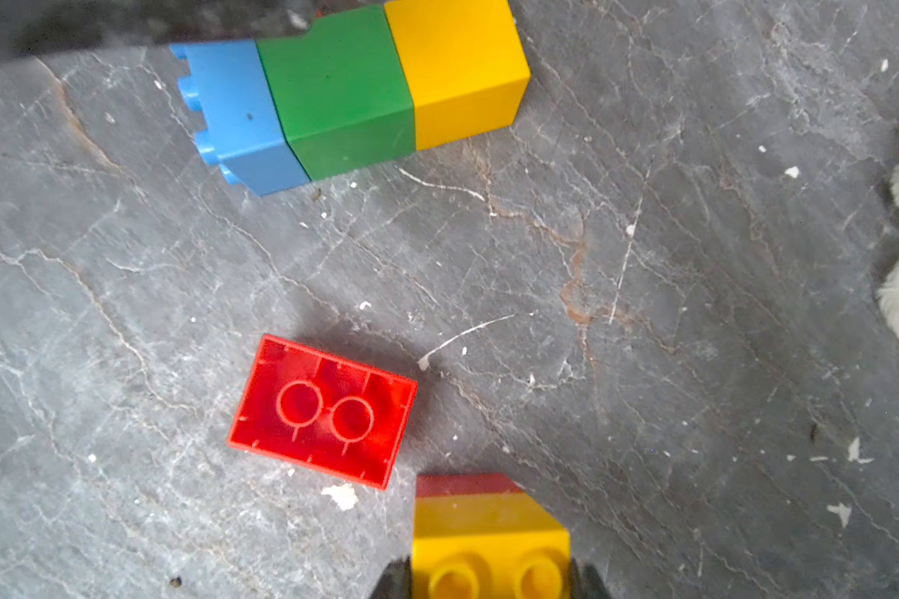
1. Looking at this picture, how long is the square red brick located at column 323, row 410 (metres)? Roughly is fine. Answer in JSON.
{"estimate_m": 0.05}
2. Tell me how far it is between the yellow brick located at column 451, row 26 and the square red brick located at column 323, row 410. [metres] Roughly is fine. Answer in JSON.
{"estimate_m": 0.11}
